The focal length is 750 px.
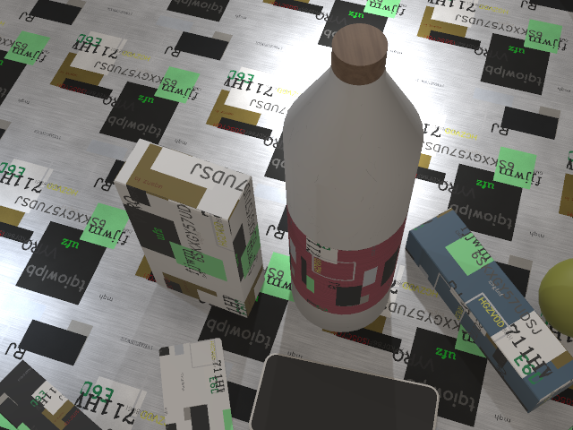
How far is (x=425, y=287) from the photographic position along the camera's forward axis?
668 mm

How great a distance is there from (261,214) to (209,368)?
0.510 feet

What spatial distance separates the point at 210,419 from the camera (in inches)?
24.20

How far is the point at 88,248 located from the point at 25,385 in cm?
18.0

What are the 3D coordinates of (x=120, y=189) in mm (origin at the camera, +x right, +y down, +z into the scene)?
(-118, -18, 534)

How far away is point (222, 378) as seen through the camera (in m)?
0.63

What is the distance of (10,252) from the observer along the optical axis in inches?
27.48

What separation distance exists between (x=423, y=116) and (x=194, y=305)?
11.78 inches

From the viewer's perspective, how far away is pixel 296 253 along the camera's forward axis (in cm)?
56.4

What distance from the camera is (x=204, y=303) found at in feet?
2.19

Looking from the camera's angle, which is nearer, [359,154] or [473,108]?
[359,154]

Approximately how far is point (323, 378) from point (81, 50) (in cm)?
44.8

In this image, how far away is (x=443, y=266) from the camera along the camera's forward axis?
637 mm

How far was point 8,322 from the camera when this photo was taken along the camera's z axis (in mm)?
663

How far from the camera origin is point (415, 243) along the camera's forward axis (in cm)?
65.6

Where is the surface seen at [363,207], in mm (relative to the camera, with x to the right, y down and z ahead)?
(48, -5, 465)

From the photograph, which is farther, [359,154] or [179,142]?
[179,142]

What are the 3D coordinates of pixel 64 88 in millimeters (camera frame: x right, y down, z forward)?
(-234, -133, 793)

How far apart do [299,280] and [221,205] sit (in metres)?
0.12

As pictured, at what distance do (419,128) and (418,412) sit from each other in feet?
0.84
